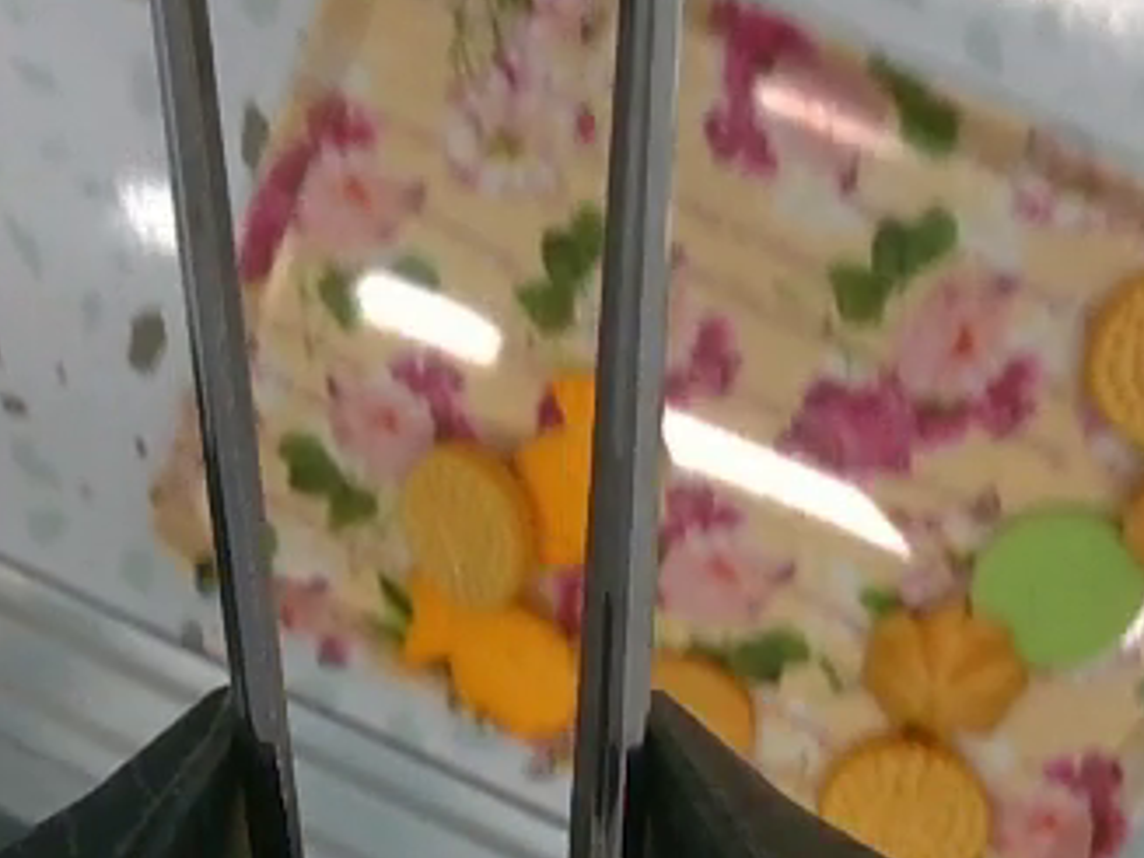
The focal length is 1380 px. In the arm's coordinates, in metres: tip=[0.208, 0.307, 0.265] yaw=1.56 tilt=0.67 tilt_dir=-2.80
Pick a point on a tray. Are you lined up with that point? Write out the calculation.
Tray: at (897, 253)
Where the gripper would land, going straight down: (687, 406)
Error right in the picture ≈ 0.053 m
Error up in the picture ≈ 0.043 m
Picture right, in the arm's axes = (cos(yaw), sin(yaw)) = (cos(1.56), sin(1.56)) = (0.011, 1.000)
Picture up, in the arm's axes = (-sin(yaw), cos(yaw)) = (-1.000, 0.011)
Move = error right * picture right + error up * picture up = 0.053 * (0.011, 1.000) + 0.043 * (-1.000, 0.011) = (-0.042, 0.053) m
New position = tip + move = (0.208, 0.307) + (-0.042, 0.053) = (0.166, 0.360) m
Length of the move = sqrt((-0.042)^2 + 0.053^2) = 0.068 m
Lined up (within 0.02 m)? 0.068 >= 0.02, so no
